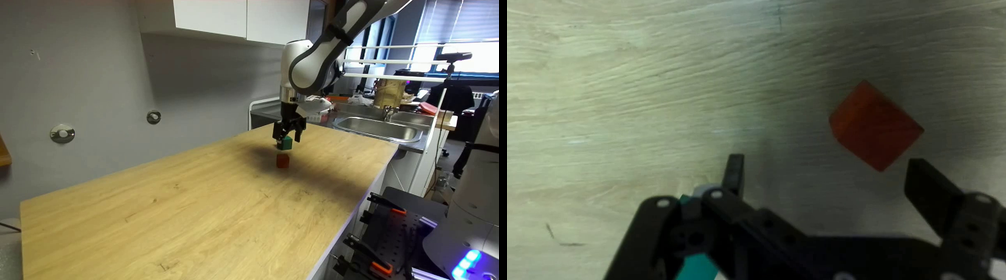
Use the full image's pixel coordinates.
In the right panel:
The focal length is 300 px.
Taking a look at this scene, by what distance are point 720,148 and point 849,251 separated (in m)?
0.165

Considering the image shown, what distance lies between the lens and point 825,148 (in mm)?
233

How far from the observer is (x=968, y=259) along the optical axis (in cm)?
7.6

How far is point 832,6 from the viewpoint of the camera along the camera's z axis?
19.5 centimetres

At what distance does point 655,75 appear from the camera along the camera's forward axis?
0.734ft

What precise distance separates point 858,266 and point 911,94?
16.9cm

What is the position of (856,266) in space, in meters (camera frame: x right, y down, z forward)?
(0.026, 0.033, 0.078)

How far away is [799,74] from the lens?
0.701ft

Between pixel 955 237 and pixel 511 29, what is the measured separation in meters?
0.289

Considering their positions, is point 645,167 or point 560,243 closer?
point 645,167

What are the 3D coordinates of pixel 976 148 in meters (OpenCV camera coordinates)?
(0.163, 0.006, 0.222)

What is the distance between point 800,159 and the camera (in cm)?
23.9

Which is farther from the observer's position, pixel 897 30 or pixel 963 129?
pixel 963 129

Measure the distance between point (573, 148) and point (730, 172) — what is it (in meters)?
0.183

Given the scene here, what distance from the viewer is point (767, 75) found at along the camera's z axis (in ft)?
0.710

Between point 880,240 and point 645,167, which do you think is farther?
point 645,167

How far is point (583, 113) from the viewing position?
0.241m
